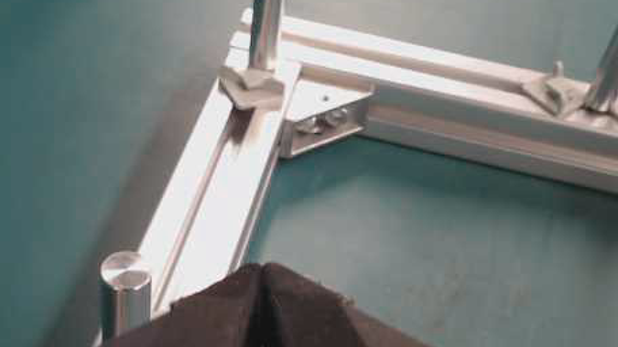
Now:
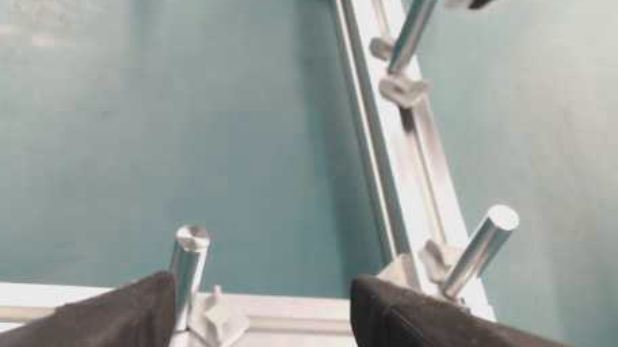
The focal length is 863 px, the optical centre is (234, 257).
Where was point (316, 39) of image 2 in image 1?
out of view
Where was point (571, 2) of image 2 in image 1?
out of view
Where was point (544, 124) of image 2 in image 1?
out of view
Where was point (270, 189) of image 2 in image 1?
out of view
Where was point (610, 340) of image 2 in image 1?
out of view
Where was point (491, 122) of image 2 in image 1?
out of view
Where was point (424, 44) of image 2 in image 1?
out of view
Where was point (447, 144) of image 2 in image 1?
out of view
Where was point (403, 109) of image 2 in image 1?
out of view
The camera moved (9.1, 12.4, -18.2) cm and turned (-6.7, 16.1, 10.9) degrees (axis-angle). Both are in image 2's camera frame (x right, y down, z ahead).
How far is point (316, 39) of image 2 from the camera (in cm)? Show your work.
In image 1: out of view, so can't triangulate
Estimated depth: about 51.5 cm
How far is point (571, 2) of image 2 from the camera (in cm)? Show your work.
In image 1: out of view, so can't triangulate
Estimated depth: about 59.7 cm
